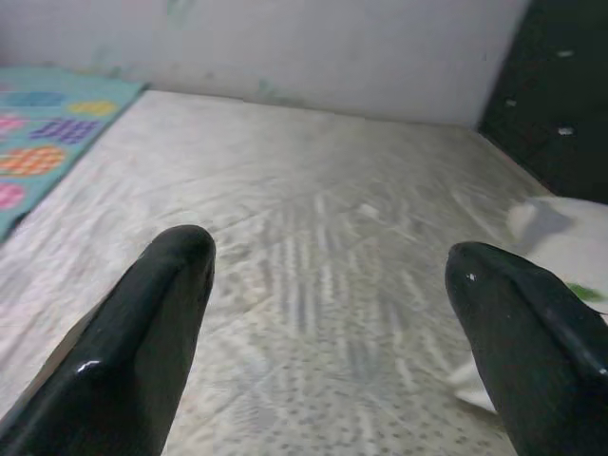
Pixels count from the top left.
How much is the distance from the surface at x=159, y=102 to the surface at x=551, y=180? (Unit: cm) 118.2
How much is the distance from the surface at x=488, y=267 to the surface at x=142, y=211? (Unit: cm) 73.8
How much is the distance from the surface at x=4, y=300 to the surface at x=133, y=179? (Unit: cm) 36.0
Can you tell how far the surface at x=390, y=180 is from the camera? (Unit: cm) 101.9
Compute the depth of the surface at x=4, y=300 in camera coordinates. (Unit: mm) 519
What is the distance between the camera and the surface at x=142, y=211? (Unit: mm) 730
